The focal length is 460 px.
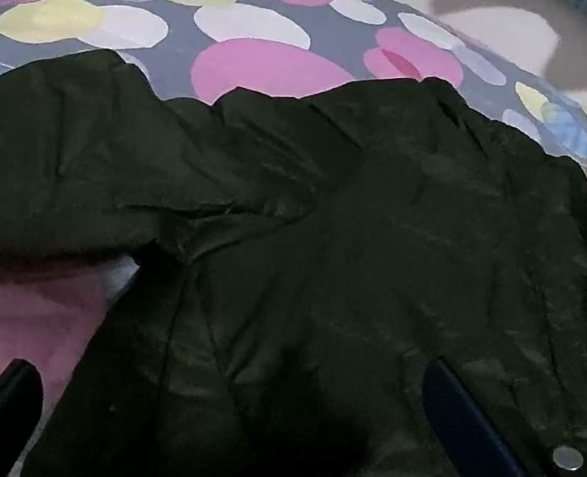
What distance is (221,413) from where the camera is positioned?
0.150 metres

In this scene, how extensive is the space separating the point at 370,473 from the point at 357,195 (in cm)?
15.9

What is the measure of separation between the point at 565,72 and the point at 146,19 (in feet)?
2.515

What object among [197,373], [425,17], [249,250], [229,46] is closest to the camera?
[197,373]

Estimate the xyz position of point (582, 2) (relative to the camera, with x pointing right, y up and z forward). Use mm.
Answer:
(505, 388, 591)

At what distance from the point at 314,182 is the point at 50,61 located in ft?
0.565

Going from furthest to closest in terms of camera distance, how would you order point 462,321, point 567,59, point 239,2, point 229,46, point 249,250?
1. point 567,59
2. point 239,2
3. point 229,46
4. point 462,321
5. point 249,250

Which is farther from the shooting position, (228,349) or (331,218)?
(331,218)

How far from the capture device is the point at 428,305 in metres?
0.222

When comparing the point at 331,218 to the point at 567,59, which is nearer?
the point at 331,218

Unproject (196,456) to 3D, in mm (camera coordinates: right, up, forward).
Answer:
(-30, -71, 136)

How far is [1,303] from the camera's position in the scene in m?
0.165

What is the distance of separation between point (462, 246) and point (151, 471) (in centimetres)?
21.8

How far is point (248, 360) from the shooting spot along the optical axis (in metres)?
0.167

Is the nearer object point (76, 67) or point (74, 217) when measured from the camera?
point (74, 217)

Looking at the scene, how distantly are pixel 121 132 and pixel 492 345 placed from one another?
21.7cm

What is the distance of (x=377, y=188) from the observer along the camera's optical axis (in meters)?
0.275

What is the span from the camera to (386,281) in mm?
222

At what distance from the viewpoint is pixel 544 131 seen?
513 mm

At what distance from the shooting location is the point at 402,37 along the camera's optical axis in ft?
1.716

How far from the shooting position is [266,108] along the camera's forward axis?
29.7cm

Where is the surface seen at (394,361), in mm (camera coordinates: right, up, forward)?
(44, -52, 189)

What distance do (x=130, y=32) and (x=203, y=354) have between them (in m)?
0.305
